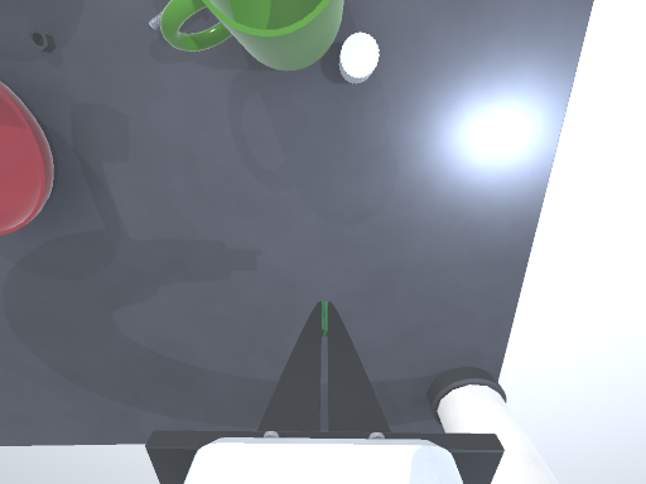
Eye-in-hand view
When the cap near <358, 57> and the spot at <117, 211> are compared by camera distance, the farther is the spot at <117, 211>.
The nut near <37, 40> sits two hundred twelve millimetres from the camera.
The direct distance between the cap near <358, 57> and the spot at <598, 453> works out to two thousand six hundred fifty-seven millimetres.
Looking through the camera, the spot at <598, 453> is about one thousand six hundred sixty-four millimetres away.
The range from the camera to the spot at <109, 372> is three hundred forty-two millimetres.
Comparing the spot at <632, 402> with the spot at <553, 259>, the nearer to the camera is the spot at <553, 259>.
